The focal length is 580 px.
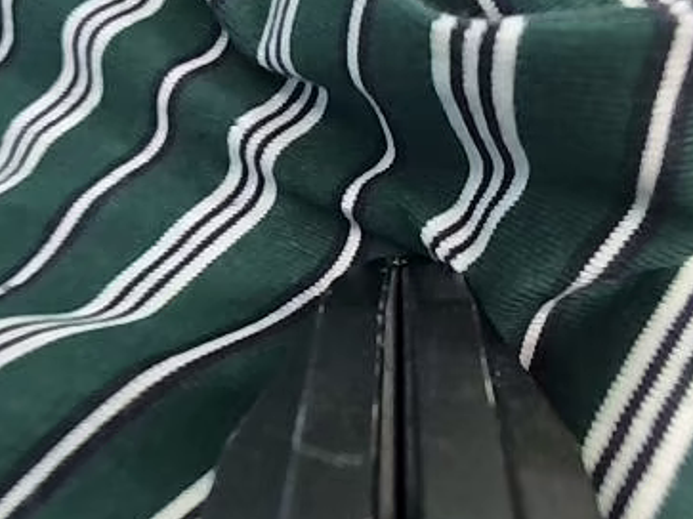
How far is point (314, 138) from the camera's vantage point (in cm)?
10.3

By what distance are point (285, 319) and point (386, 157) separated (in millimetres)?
32

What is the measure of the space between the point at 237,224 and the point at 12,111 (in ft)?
0.207

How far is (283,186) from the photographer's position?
0.103m

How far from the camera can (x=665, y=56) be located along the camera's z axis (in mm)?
64

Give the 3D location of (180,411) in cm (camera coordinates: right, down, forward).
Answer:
(-2.4, 2.2, 8.4)

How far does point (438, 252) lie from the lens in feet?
0.284

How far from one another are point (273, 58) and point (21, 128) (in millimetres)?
60

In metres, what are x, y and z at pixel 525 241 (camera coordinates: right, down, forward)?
(0.026, -0.003, 0.081)

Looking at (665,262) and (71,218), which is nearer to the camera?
(665,262)

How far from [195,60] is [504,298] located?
0.077 metres

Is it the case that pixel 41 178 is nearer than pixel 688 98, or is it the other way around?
pixel 688 98

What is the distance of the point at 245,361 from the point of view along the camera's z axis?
0.089 meters

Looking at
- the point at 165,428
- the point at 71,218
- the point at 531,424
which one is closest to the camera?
the point at 531,424

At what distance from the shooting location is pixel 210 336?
0.310 feet

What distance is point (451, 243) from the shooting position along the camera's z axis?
0.283ft

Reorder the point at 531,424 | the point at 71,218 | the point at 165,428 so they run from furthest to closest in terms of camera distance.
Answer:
the point at 71,218 → the point at 165,428 → the point at 531,424

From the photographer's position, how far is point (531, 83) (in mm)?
72

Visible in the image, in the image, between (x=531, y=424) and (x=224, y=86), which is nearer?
(x=531, y=424)

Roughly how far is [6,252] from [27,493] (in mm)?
52

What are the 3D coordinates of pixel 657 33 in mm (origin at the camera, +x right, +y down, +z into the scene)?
(35, -26, 64)

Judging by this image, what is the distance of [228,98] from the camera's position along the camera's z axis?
0.111 metres
